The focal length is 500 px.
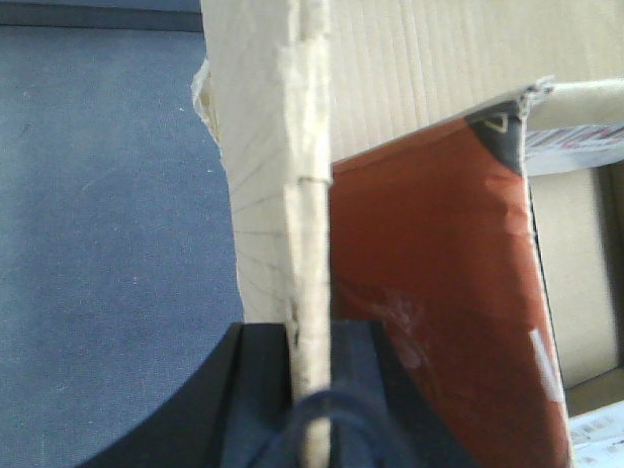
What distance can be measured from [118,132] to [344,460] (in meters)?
0.605

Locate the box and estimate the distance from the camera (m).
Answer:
(409, 72), 0.282 m

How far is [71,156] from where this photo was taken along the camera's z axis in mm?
576

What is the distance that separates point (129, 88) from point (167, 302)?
0.925 ft

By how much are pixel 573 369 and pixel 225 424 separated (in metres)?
0.275

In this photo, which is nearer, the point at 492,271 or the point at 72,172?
the point at 492,271

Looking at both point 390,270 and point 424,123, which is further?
point 424,123

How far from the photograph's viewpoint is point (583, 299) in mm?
299

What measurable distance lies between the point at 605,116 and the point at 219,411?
5.85 inches

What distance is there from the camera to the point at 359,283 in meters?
0.212

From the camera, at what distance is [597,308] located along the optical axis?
0.303m

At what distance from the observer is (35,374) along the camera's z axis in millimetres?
478

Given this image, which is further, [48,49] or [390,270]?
[48,49]

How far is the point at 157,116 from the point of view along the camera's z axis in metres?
0.618

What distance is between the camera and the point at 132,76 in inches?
24.78

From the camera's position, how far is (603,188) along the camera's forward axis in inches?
12.23

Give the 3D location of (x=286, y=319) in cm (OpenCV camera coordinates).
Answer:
(-0.5, 1.6, 9.5)

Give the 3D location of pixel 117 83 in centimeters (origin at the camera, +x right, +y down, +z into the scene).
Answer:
(-24.6, -19.1, 62.2)
